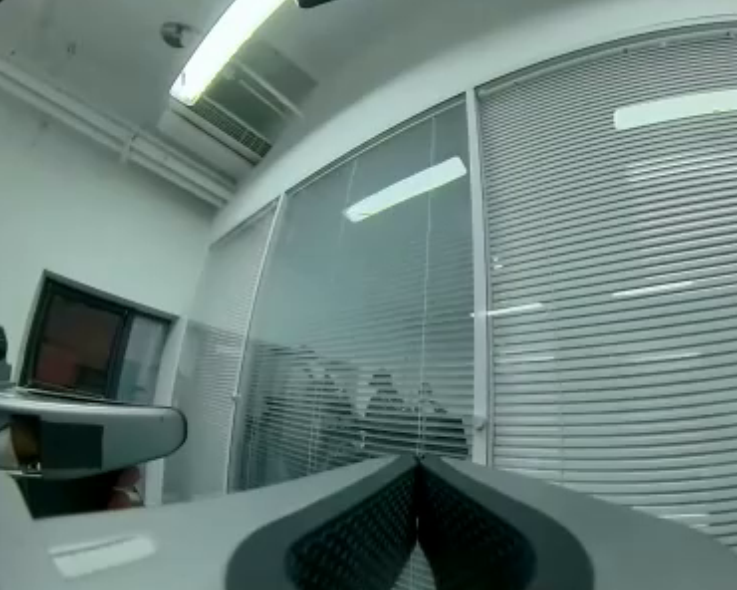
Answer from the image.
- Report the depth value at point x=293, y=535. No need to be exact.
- It's roughly 2in from the lens.
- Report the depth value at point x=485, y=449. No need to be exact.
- It's roughly 21in from the lens.
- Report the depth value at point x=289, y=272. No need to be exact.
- It's roughly 54in from the lens.
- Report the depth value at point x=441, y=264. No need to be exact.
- It's roughly 32in from the lens.
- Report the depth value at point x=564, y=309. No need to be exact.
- It's roughly 21in from the lens.
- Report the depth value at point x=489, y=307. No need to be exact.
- It's roughly 25in from the lens.
